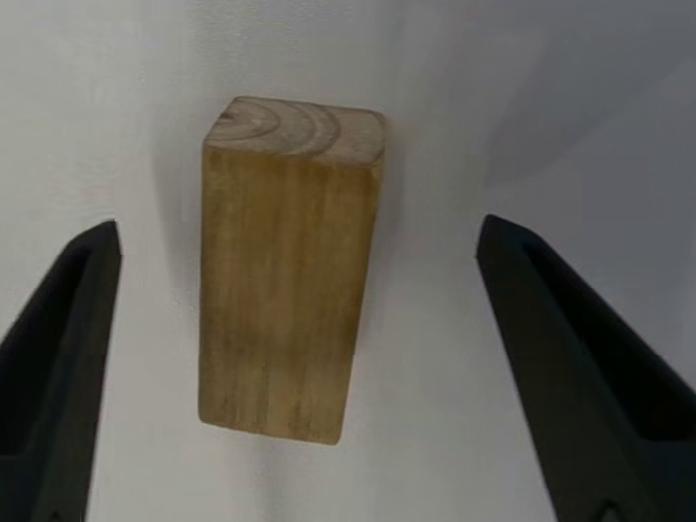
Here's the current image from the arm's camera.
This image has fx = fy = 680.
- depth of the arched block seen at x=289, y=275: 110mm
- camera-to-point at x=609, y=186 distance: 134mm
- depth at the point at x=114, y=32: 126mm
- the point at x=239, y=57 camera depth: 127mm
- the point at x=291, y=16 depth from viewpoint: 123mm
- Euclidean the arched block seen at x=289, y=275–the point at x=78, y=169: 62mm
- estimated 3D distance, the point at x=291, y=16 to the point at x=239, y=57: 13mm
- the point at x=78, y=169 observed depth: 141mm
